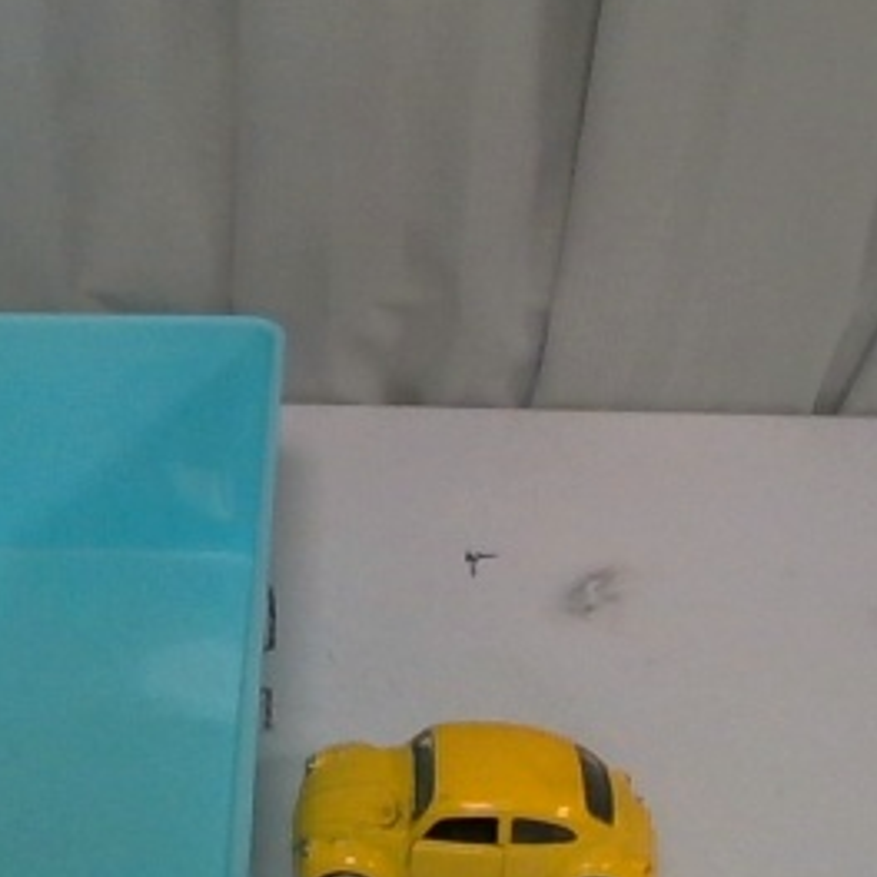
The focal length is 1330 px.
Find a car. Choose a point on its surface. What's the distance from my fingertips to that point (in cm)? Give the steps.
Where the fingertips would meet: pixel (420, 651), depth ~ 10.2 cm
Car: pixel (480, 815), depth ~ 36.3 cm
Forward = object depth - fingertip depth = 36.3 - 10.2 = 26.1 cm
Right of the fingertips ~ 3.9 cm
Down from the fingertips ~ 10.0 cm
Total distance = sqrt(forward**2 + right**2 + down**2) = sqrt(26.1**2 + 3.9**2 + 10.0**2) = 28.2 cm
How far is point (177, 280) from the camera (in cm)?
56.6
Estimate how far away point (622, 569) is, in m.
0.52
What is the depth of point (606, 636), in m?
0.48
